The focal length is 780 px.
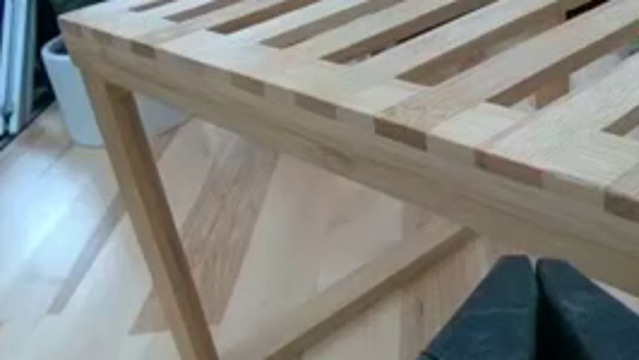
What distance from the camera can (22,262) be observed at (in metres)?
0.53

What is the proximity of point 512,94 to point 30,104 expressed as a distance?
2.341 ft

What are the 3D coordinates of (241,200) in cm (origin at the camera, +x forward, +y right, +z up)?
(54.9, -5.0, -1.4)

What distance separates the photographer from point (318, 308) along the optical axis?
403 mm

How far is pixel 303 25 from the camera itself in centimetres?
23.0

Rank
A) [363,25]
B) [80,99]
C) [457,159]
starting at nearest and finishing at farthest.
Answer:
[457,159] < [363,25] < [80,99]

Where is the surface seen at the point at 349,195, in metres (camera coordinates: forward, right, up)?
(0.528, 0.022, -0.010)

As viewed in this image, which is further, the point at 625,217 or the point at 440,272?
the point at 440,272

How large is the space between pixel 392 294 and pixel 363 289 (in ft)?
0.06

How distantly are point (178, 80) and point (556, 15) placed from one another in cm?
10.8

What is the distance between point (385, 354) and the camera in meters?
0.38

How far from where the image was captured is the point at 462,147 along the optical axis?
143mm

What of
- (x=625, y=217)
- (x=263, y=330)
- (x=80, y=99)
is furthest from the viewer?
(x=80, y=99)

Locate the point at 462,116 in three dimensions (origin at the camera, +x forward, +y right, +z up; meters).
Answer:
(0.154, 0.029, 0.013)

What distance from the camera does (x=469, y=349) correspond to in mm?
75

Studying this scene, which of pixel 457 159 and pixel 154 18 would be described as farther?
pixel 154 18

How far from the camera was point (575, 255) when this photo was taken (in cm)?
13.2

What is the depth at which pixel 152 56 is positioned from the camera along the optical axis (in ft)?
0.78

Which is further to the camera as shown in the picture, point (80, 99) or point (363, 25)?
point (80, 99)

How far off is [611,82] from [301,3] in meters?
0.13

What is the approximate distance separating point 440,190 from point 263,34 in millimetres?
95

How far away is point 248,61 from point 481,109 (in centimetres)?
7.5

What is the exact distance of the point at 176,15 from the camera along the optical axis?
10.45 inches
